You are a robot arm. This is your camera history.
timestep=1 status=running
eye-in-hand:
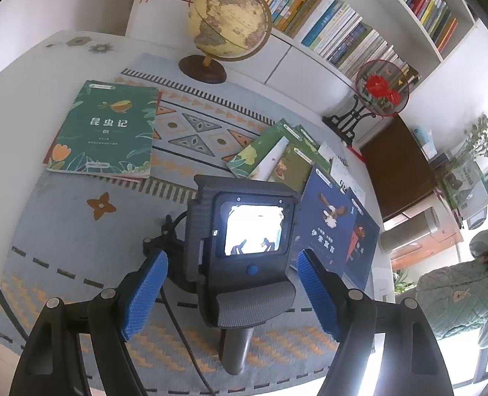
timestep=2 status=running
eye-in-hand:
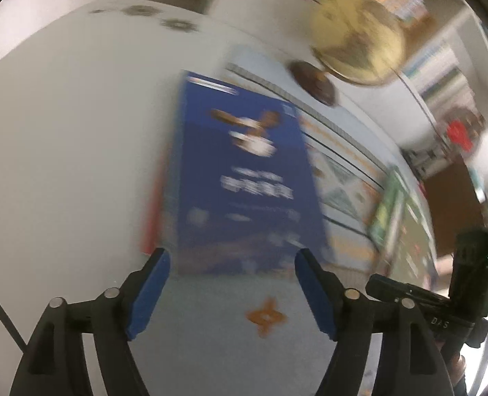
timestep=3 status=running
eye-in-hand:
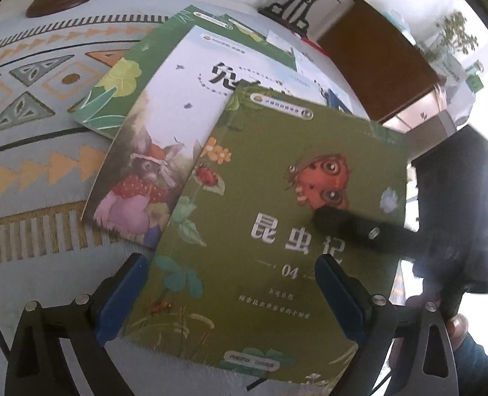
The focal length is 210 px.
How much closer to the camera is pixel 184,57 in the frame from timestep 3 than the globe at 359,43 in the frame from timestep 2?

7 centimeters

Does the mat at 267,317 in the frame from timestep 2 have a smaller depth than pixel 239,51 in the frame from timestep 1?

Yes

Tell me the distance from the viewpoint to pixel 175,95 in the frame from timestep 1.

40 centimeters

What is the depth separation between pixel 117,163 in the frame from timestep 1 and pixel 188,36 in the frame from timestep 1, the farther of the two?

22 centimeters

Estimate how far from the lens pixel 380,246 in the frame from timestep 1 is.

51 centimeters

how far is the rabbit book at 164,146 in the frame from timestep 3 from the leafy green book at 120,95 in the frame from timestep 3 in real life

6 centimeters

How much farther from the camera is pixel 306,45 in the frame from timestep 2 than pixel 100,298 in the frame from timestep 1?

33 centimeters

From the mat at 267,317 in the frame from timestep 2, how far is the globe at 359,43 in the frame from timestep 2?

40 centimeters

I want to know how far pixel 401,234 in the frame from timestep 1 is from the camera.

47 centimeters

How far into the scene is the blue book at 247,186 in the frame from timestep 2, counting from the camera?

20 centimeters

